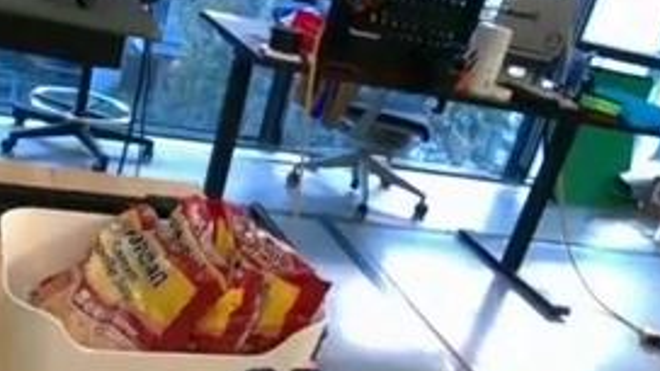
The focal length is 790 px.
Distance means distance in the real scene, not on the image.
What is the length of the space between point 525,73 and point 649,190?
7.629 ft

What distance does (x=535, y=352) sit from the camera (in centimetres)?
281.9

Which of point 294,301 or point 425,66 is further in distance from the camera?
point 425,66

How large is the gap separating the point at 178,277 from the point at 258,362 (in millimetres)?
70

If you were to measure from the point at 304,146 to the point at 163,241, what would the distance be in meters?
3.49

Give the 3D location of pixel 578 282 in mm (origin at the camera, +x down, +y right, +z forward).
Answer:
(439, 1081, 3623)

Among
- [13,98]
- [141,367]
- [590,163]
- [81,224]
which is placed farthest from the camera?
[590,163]

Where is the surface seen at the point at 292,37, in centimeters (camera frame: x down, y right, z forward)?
(-44.0, -12.3, 242.2)

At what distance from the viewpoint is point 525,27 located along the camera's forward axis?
110.19 inches

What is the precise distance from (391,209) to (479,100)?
133.8 cm

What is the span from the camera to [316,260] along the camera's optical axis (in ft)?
10.02

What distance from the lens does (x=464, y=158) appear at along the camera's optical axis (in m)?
4.38

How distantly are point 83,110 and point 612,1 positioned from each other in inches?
116.86

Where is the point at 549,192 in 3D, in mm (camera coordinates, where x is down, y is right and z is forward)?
(40, 894, 3430)

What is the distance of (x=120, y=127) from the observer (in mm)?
3460

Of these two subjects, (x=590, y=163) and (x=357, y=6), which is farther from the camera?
(x=590, y=163)

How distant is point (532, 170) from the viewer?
14.884ft

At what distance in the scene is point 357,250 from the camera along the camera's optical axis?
3.28 metres

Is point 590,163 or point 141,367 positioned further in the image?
point 590,163

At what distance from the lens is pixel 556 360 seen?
2.80 metres

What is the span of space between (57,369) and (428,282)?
2.81 meters

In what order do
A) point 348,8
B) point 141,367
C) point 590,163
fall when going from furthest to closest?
point 590,163 > point 348,8 > point 141,367

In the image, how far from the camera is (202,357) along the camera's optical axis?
448 millimetres
